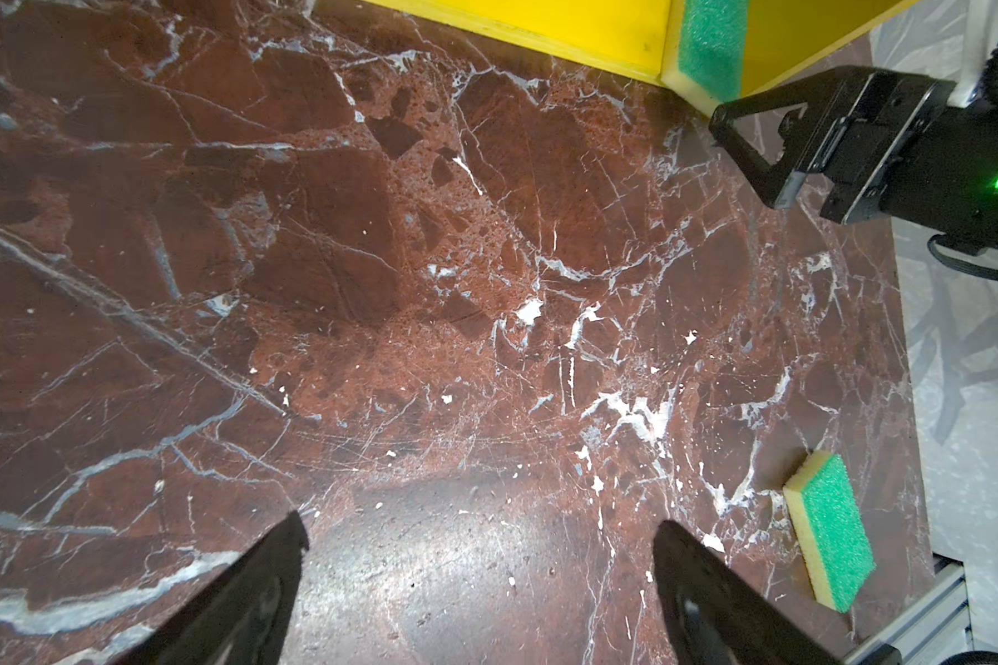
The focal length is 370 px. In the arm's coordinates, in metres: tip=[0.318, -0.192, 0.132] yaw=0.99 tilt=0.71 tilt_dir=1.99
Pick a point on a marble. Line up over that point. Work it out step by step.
Marble: at (376, 272)
Going straight down, the gripper lands at: (382, 453)
Gap right in the image: about -0.006 m
Gap up in the image: about 0.093 m
Image right, in the arm's axes = (cos(yaw), sin(yaw)) = (cos(0.99), sin(0.99)) = (0.549, 0.836)
Image up, in the arm's axes = (-sin(yaw), cos(yaw)) = (-0.836, 0.549)
Move = gap right * image right + gap up * image up = -0.006 * (0.549, 0.836) + 0.093 * (-0.836, 0.549) = (-0.081, 0.046) m
Goal = tip + move = (0.318, -0.192) + (-0.081, 0.046) = (0.237, -0.146) m
Distance to move = sqrt((-0.081)^2 + 0.046^2) = 0.093 m
Lined up to begin with (within 0.02 m)? 0.093 >= 0.02, so no
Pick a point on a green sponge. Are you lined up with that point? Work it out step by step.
Green sponge: at (825, 517)
Going straight down, the gripper lands at: (382, 453)
Gap right in the image: about 0.398 m
Gap up in the image: about -0.083 m
Image right, in the arm's axes = (cos(yaw), sin(yaw)) = (cos(0.99), sin(0.99)) = (0.549, 0.836)
Image up, in the arm's axes = (-sin(yaw), cos(yaw)) = (-0.836, 0.549)
Move = gap right * image right + gap up * image up = 0.398 * (0.549, 0.836) + (-0.083) * (-0.836, 0.549) = (0.288, 0.287) m
Goal = tip + move = (0.318, -0.192) + (0.288, 0.287) = (0.606, 0.095) m
Distance to move = sqrt(0.288^2 + 0.287^2) = 0.407 m
Lined up (within 0.02 m)? 0.407 >= 0.02, so no
